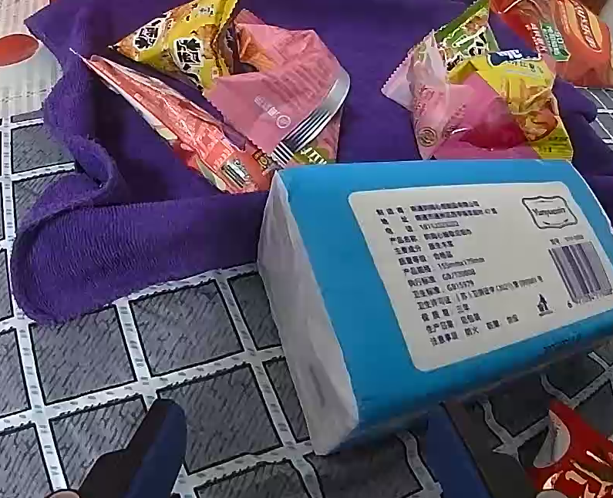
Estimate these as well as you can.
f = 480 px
Which has the lower depth value, the spot at (9, 490) or the spot at (220, 271)?
Answer: the spot at (9, 490)
Depth estimate for the spot at (591, 408), please.
Answer: approximately 19.6 centimetres
Tell me how far into the scene the spot at (422, 358) sits, measured from the camera.
Answer: approximately 13.0 centimetres
